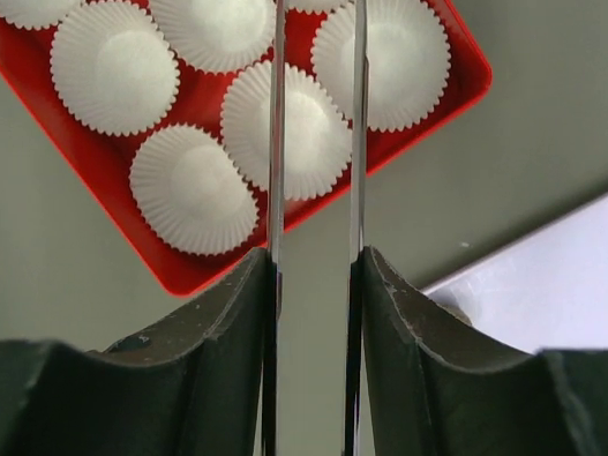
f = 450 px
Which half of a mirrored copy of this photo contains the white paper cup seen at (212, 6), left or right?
right
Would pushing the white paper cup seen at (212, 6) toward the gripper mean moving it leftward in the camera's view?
no
